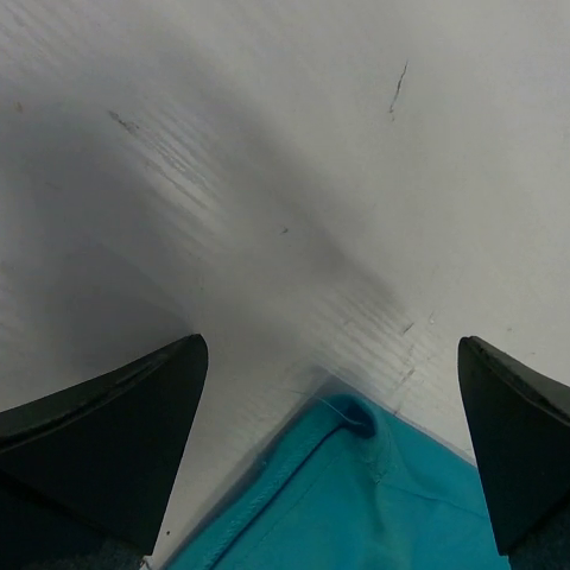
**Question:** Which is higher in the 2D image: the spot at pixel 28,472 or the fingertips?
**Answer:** the fingertips

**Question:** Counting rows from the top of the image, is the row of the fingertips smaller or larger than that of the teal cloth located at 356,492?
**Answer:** smaller

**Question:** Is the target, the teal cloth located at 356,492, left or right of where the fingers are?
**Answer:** right

